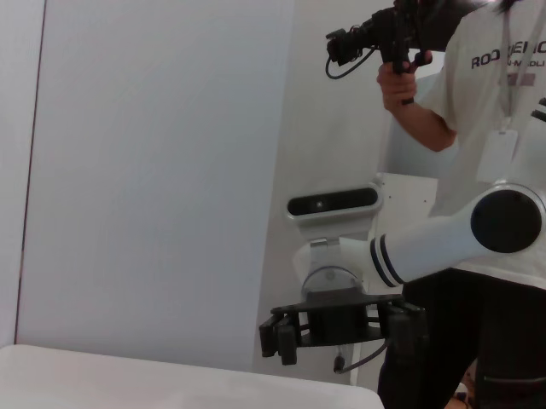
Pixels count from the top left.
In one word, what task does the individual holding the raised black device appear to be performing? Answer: Filming
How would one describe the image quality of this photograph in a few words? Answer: Slightly soft and grainy
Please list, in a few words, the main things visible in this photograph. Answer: Person, robot arm, black gripper, handheld device, white panels, white table
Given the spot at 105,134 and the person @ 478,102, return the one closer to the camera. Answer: The spot at 105,134
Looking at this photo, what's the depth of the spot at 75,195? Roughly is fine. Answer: 79 cm
